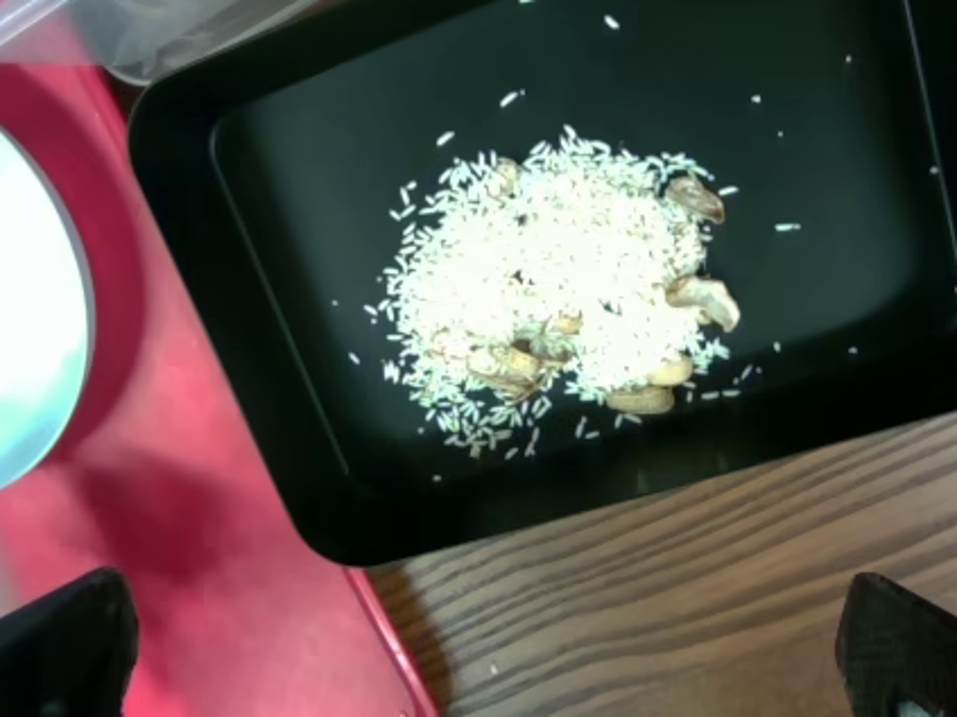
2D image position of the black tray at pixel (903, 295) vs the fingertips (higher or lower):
higher
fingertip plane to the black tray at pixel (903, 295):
18cm
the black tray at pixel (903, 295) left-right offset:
right by 15cm
